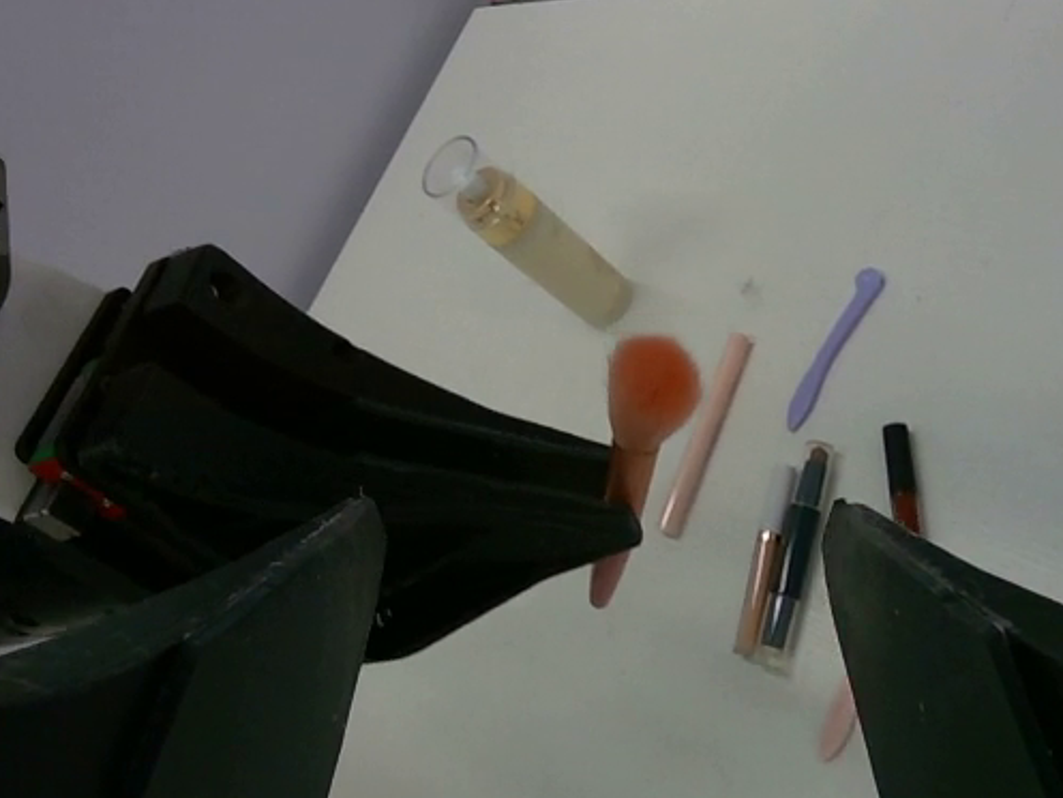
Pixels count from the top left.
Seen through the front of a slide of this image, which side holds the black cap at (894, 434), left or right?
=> right
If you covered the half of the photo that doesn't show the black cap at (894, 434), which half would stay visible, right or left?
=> right
